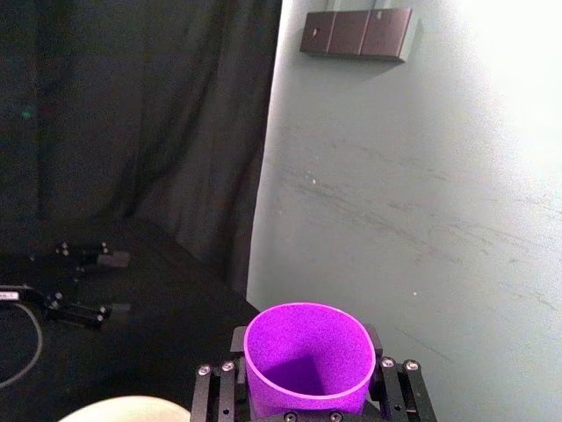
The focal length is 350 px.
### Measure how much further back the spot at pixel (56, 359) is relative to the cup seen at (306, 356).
0.271 metres

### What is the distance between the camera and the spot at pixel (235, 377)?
0.131 metres

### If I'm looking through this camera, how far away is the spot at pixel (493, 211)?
0.589 metres

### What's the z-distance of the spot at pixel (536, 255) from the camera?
0.551 metres

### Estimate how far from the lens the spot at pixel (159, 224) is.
0.895 metres

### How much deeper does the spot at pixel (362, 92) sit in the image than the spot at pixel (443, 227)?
0.104 metres

